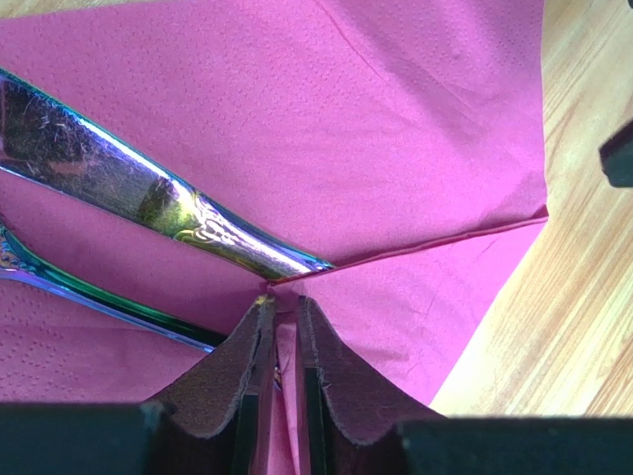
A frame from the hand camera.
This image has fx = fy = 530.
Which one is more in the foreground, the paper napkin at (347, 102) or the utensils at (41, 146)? The utensils is the nearer one.
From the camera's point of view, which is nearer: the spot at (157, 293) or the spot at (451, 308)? Closer: the spot at (157, 293)
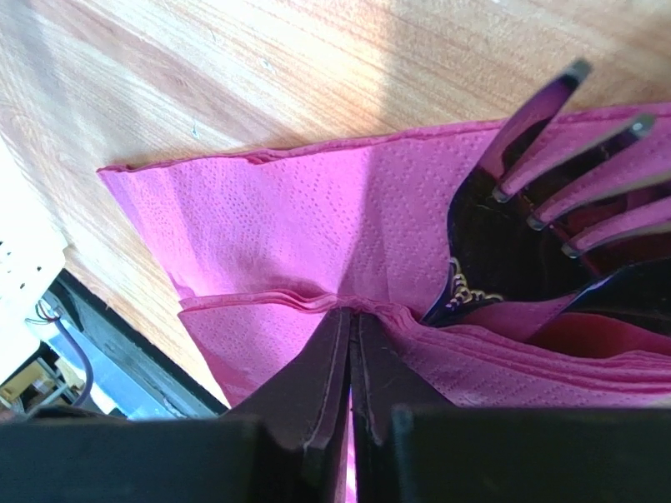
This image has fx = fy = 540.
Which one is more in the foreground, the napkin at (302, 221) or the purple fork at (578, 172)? The purple fork is the nearer one.
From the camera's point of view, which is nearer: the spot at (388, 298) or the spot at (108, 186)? Closer: the spot at (388, 298)
